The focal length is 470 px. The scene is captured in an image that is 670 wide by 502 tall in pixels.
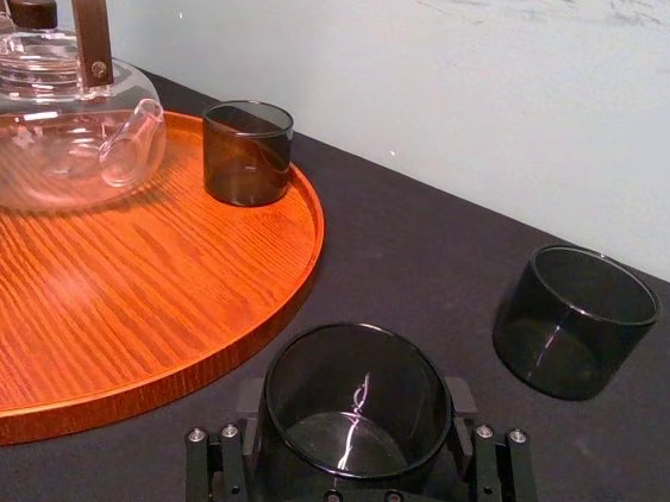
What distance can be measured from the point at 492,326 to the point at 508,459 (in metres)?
0.156

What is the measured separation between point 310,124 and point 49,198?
0.929ft

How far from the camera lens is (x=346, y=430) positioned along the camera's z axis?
195 mm

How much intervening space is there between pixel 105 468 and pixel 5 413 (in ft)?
0.144

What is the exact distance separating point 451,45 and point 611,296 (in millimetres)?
246

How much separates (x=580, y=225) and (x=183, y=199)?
33.1 cm

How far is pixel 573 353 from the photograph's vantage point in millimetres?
239

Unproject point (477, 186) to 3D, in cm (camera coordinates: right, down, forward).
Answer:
(13.3, -6.1, 43.8)

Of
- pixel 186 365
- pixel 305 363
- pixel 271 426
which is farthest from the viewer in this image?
pixel 186 365

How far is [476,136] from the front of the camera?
0.419m

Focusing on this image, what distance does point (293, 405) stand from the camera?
0.190 metres

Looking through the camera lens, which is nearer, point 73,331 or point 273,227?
point 73,331

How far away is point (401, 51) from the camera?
1.388ft

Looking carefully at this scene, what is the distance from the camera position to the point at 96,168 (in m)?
0.298

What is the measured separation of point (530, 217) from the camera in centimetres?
42.4

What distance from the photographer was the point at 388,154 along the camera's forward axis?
47.3 centimetres

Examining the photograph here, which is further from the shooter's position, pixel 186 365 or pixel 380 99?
pixel 380 99

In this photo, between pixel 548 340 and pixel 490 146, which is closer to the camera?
pixel 548 340

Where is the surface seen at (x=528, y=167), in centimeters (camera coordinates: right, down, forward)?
(16.9, -7.3, 40.6)

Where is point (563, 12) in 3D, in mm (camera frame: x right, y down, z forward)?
(170, -178, 345)

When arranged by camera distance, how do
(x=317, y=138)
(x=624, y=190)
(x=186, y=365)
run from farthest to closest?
(x=317, y=138)
(x=624, y=190)
(x=186, y=365)

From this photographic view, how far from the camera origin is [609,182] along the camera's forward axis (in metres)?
0.377
